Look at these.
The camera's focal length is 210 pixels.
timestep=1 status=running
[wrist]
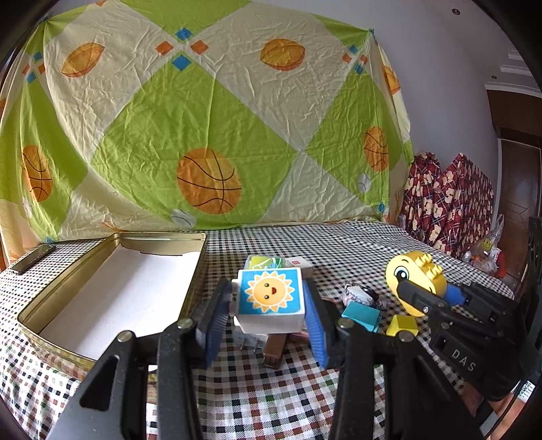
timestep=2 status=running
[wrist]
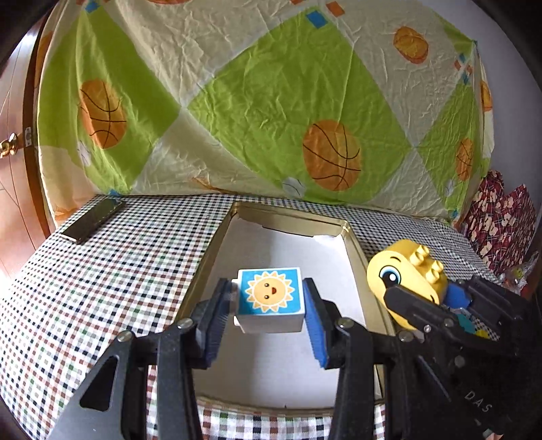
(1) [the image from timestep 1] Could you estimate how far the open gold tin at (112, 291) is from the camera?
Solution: That's 0.23m.
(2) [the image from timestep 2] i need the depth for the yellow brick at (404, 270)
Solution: 0.10m, roughly.
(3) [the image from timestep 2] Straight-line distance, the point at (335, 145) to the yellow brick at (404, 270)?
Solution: Best guess: 0.36m.
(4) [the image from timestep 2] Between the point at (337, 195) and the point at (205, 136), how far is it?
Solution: Looks like 0.33m.
